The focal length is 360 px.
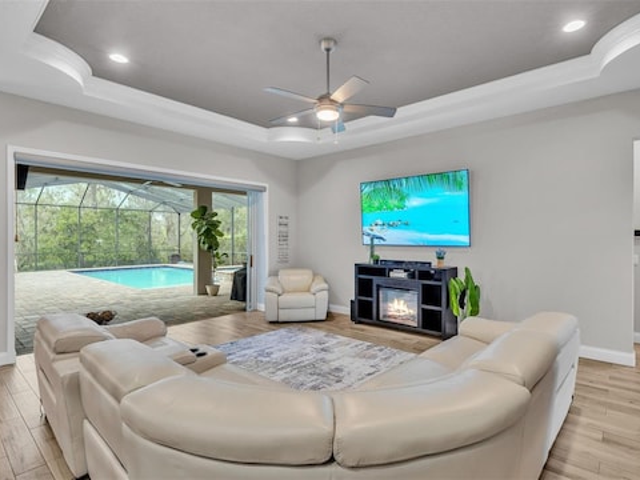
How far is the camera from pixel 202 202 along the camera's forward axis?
8.53 m

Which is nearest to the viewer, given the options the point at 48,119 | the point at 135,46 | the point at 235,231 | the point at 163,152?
the point at 135,46

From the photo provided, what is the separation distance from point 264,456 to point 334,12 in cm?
297

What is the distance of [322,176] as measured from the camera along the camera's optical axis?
6.55 metres

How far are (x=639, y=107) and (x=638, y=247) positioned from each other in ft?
5.82

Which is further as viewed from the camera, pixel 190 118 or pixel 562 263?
pixel 190 118

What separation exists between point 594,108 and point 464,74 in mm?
1460

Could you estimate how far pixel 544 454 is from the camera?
72.7 inches

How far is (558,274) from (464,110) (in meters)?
2.23

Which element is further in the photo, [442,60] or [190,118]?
[190,118]

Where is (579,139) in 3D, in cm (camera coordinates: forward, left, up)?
(385, -288, 112)

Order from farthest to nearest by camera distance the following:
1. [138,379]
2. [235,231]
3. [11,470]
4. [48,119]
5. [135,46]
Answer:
[235,231], [48,119], [135,46], [11,470], [138,379]

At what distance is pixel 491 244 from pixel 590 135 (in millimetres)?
1609

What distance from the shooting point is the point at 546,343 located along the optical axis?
1604 millimetres

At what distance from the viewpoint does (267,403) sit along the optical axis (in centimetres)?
106

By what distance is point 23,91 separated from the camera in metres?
3.98

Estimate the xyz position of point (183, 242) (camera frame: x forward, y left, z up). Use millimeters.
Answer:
(15431, 5568, -85)

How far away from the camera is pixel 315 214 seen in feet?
21.9

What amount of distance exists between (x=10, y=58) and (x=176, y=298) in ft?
17.9

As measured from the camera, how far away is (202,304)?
7.22m

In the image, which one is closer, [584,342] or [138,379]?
[138,379]

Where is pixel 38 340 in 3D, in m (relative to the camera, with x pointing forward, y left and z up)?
(2.58, 1.88, -0.67)

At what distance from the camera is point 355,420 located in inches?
39.2
